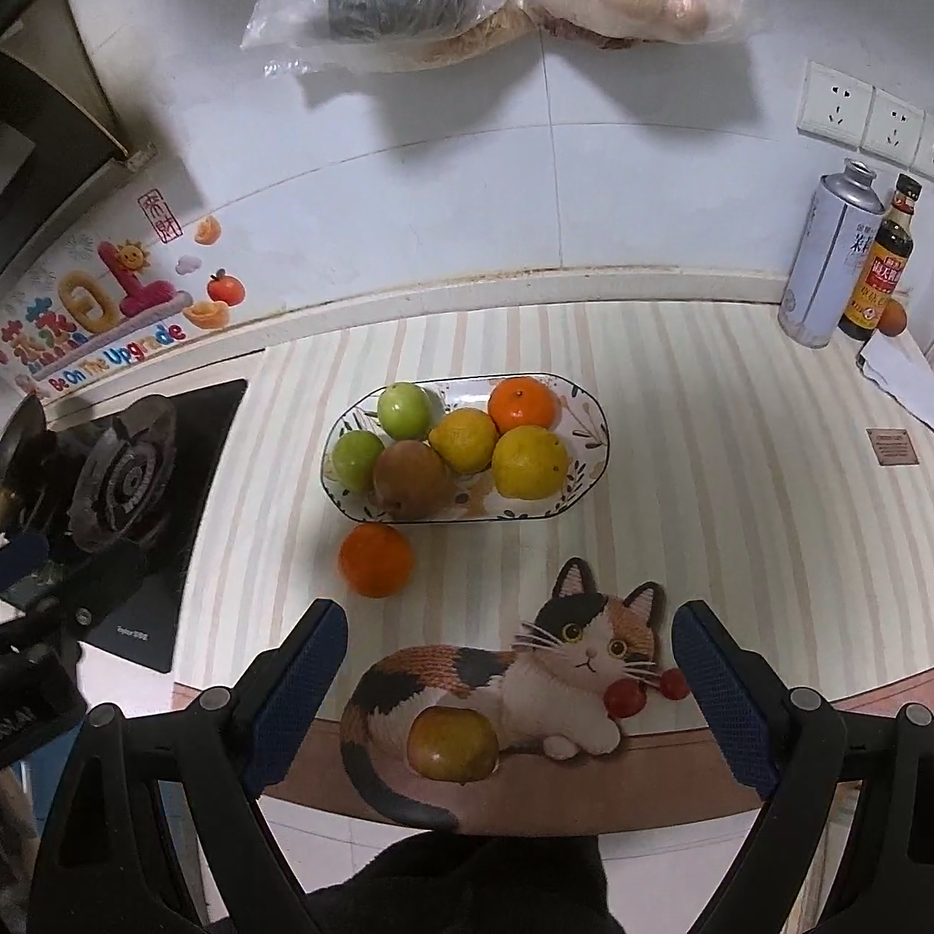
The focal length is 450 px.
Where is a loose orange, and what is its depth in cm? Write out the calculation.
Location: (374, 560)
Endpoints: (364, 597), (387, 525)
Size in pixels = √((387 − 364)² + (597 − 525)²) = 76 px
Actual size ≈ 6.3 cm
Depth = focal length × actual size ÷ size in pixels = 450 × 6.3 ÷ 76 = 37.3 cm
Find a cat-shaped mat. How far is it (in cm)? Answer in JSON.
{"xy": [511, 680], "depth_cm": 33.5}
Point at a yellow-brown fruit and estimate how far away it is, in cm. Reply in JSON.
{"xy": [453, 742], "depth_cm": 26.5}
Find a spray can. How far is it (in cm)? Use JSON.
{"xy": [831, 256], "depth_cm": 34.3}
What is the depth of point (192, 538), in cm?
43.2
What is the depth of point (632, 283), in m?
0.497
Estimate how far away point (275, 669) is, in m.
0.079
